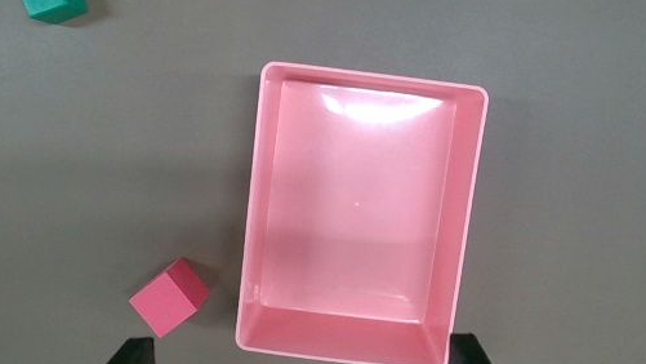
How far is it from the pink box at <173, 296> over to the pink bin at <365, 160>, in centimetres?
about 28.4 centimetres
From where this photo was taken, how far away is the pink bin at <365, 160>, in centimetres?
about 62.9 centimetres
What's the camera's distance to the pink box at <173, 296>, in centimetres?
about 59.3 centimetres
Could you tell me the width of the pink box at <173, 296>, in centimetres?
about 8.0 centimetres
